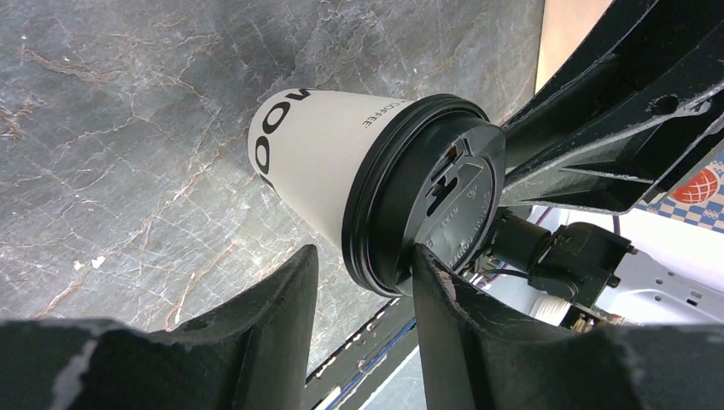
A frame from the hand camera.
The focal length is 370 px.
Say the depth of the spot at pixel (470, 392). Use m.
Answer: In camera coordinates, the spot at pixel (470, 392) has a depth of 0.063 m.
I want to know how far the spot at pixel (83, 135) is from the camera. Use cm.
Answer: The estimated depth of the spot at pixel (83, 135) from the camera is 15.3 cm.
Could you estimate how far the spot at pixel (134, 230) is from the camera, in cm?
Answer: The estimated depth of the spot at pixel (134, 230) from the camera is 18.2 cm.
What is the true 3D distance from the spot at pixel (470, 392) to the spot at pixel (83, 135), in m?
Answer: The vector from the spot at pixel (470, 392) to the spot at pixel (83, 135) has a length of 0.175 m.
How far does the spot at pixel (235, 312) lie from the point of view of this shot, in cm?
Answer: Measured from the camera, the spot at pixel (235, 312) is 8.2 cm away.
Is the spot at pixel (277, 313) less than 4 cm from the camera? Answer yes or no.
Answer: no
